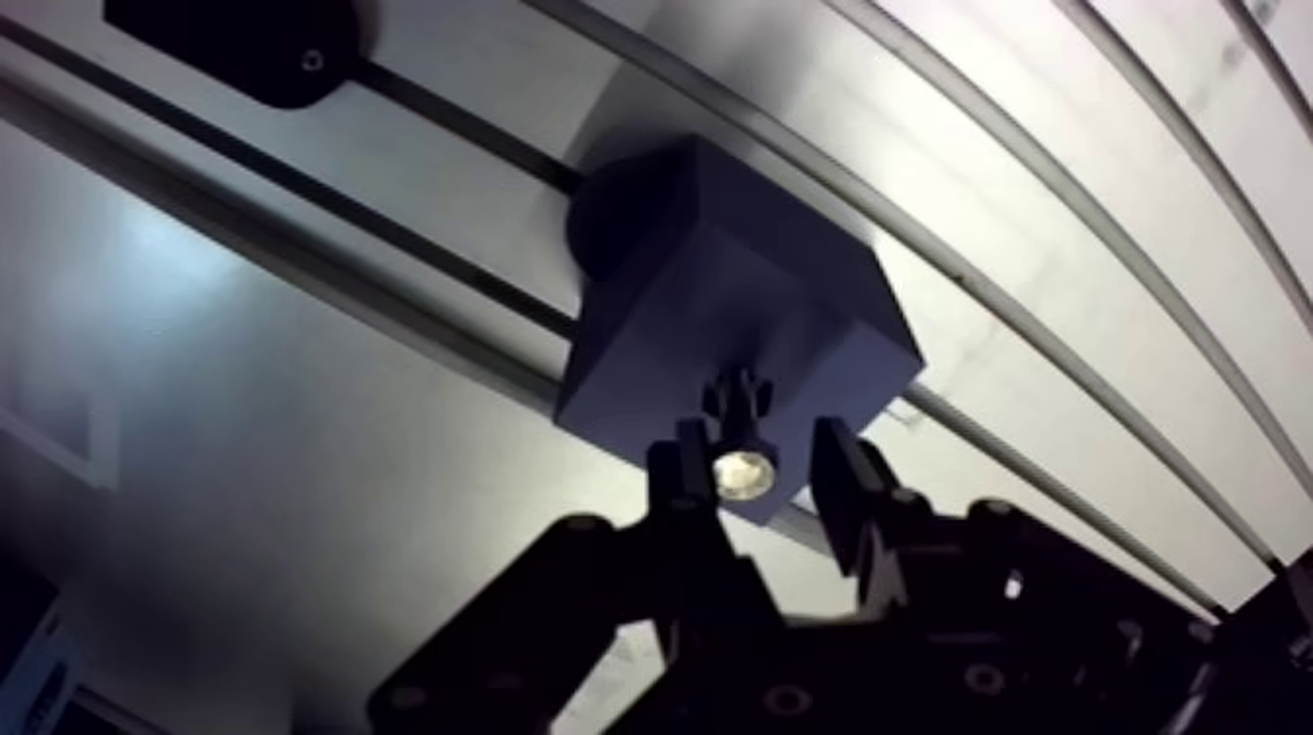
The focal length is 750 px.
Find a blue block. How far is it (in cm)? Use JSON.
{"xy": [735, 284], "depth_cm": 18.0}
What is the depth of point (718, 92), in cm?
22.5
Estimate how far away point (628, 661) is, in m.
0.377
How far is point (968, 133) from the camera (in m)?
0.219
